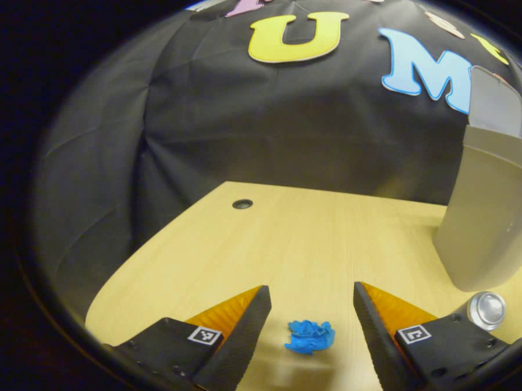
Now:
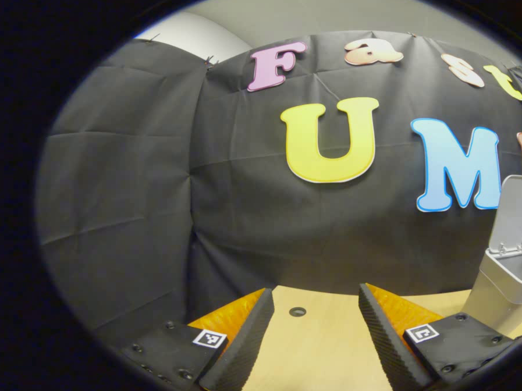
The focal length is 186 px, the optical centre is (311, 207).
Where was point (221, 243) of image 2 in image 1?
[169, 142]
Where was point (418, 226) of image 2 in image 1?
[385, 105]
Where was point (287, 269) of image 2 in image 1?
[236, 158]
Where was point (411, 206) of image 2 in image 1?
[375, 82]
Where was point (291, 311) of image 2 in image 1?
[235, 204]
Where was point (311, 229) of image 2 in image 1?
[263, 106]
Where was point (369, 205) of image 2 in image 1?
[330, 81]
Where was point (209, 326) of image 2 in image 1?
on the gripper
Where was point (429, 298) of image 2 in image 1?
[402, 200]
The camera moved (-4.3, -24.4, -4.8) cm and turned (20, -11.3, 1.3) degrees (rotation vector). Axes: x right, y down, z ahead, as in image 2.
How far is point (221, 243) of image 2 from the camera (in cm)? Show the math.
Same point in image 1: (169, 142)
Lens distortion: too large to triangulate
Estimated depth ≈ 74.3 cm
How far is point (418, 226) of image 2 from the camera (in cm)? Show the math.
Same point in image 1: (385, 105)
Lens distortion: too large to triangulate
Estimated depth ≈ 52.5 cm
